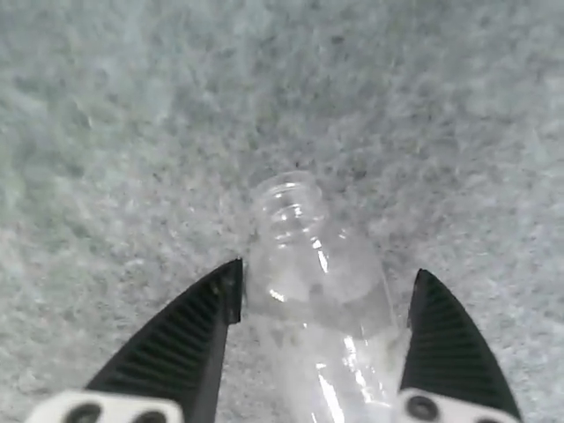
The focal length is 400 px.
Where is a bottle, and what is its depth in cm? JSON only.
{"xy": [322, 316], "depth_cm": 13.9}
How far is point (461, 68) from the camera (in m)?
0.11
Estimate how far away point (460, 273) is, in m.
0.14
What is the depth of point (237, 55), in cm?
11.2
